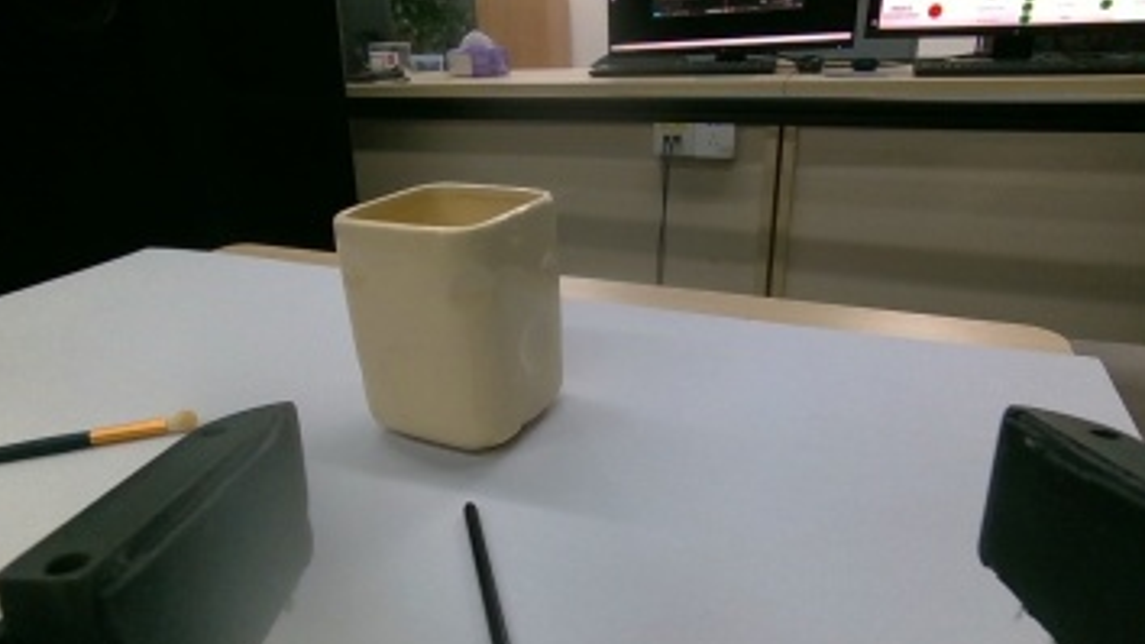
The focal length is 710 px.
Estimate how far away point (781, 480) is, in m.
0.307
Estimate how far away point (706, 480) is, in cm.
31.1
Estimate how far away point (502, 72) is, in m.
1.910
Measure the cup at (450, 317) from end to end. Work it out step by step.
Physical size ≈ 13.8 cm
Edge pixels: (442, 182), (458, 447)
Apparent size = √((458 - 442)² + (447 - 182)²) = 265 px
